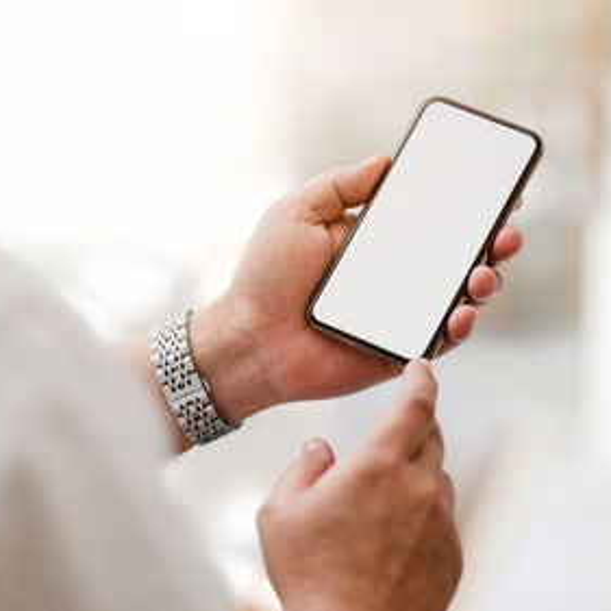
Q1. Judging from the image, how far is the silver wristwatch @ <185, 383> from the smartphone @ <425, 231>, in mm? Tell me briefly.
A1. Somewhere around 161 millimeters.

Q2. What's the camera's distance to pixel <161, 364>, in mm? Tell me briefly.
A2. I'd estimate 1069 millimeters.

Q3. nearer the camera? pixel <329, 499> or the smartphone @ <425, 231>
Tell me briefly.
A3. That's pixel <329, 499>.

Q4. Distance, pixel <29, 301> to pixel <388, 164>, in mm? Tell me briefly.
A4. Straight line: 431 millimeters.

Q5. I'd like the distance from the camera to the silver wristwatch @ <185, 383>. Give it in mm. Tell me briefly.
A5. 1065 millimeters or so.

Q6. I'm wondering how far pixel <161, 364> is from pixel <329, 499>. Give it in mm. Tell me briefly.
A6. approx 234 millimeters

